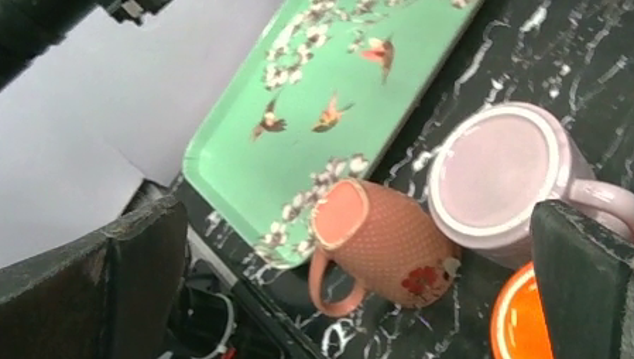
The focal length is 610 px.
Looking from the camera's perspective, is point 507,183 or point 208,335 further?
point 208,335

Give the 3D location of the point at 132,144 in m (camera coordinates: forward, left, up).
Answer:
(0.832, 0.239, 0.047)

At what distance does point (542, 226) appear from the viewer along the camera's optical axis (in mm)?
135

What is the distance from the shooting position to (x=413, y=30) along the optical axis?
0.616 meters

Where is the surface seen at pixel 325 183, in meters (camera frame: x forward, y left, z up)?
(0.610, -0.010, -0.003)

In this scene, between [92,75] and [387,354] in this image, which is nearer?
[387,354]

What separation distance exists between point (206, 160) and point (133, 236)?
0.665m

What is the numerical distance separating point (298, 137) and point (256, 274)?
0.152 metres

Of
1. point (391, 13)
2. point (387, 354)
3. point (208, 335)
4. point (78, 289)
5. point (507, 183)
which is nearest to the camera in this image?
point (78, 289)

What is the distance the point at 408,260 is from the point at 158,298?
1.051 ft

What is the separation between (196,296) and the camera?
594 mm

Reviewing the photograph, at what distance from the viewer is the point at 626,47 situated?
1.454 feet

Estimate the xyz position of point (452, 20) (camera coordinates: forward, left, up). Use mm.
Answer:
(582, -133, 156)

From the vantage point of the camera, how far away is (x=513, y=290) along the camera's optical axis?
0.339 meters

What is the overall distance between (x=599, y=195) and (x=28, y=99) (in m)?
0.649

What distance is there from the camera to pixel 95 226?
848 mm

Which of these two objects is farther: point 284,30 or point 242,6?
point 242,6

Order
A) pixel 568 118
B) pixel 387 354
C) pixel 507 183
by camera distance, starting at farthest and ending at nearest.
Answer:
1. pixel 387 354
2. pixel 568 118
3. pixel 507 183

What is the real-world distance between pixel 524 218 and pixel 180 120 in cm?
59.6

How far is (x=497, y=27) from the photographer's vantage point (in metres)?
0.544

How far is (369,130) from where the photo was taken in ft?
1.959

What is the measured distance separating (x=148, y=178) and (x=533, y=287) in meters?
0.638

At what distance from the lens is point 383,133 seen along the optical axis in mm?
583
